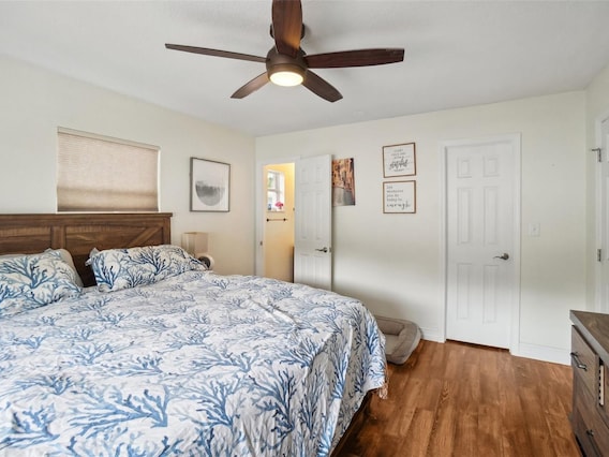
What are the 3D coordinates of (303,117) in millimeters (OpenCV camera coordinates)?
(-4, -1220, 3424)

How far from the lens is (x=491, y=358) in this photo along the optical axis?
2.82 m

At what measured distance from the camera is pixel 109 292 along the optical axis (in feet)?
6.96

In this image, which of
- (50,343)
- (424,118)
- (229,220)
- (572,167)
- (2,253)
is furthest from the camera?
(229,220)

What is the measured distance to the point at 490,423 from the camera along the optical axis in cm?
192

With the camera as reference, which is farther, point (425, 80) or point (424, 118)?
point (424, 118)

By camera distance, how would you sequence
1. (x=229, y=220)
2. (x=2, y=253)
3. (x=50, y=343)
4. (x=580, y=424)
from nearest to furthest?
(x=50, y=343), (x=580, y=424), (x=2, y=253), (x=229, y=220)

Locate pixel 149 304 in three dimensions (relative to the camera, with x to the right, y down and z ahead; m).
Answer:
(-0.91, 0.44, 1.84)

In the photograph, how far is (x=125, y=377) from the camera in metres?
1.00

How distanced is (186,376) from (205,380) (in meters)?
0.08

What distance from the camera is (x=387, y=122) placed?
3428 mm

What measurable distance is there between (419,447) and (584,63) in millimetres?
2742

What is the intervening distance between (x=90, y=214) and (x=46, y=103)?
2.81ft

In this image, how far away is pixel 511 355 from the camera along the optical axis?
2.87 meters

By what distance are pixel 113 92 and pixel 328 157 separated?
2180 millimetres

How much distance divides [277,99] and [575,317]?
2.66 m

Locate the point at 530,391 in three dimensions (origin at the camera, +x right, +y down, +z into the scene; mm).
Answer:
(1668, 1200, 2277)

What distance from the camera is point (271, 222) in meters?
4.59

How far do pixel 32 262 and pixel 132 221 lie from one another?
0.96 meters

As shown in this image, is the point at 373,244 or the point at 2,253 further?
the point at 373,244

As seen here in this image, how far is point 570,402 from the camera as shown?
7.01 ft

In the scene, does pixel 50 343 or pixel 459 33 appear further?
pixel 459 33

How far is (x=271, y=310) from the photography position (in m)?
1.71
